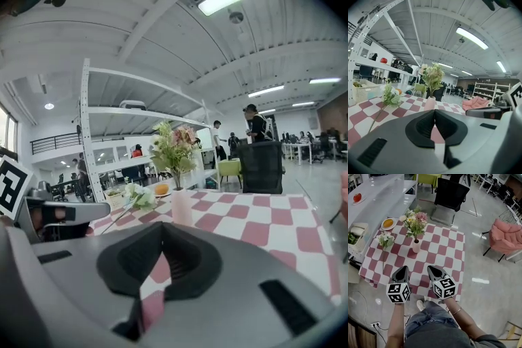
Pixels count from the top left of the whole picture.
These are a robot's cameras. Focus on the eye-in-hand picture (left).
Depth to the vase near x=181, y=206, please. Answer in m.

0.265 metres.

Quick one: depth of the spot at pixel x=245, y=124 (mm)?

3942 millimetres.

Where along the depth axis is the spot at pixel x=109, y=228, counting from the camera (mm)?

335 millimetres.

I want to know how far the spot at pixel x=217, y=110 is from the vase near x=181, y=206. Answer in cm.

500.0 centimetres.

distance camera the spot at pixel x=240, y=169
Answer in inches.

83.0 inches.

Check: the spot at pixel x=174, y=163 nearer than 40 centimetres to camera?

Yes.

